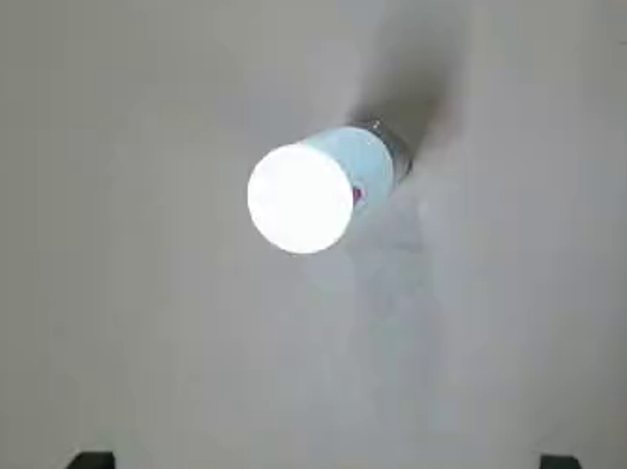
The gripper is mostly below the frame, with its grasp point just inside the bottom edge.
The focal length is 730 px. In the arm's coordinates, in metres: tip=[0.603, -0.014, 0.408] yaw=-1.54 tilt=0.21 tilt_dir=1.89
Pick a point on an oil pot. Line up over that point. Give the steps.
Oil pot: pixel (312, 194)
Going straight down, the gripper lands at: (480, 197)
Error right in the picture ≈ -0.077 m
Error up in the picture ≈ 0.024 m
Picture right, in the arm's axes = (cos(yaw), sin(yaw)) = (cos(-1.54), sin(-1.54)) = (0.031, -1.000)
Picture up, in the arm's axes = (-sin(yaw), cos(yaw)) = (1.000, 0.031)
Move = error right × picture right + error up × picture up = -0.077 × (0.031, -1.000) + 0.024 × (1.000, 0.031) = (0.022, 0.078) m
Target = tip + move = (0.603, -0.014) + (0.022, 0.078) = (0.625, 0.064) m
Length of the move = √(0.022² + 0.078²) = 0.081 m
Lined up before moving (within 0.02 m)? 0.081 ≥ 0.02, so no
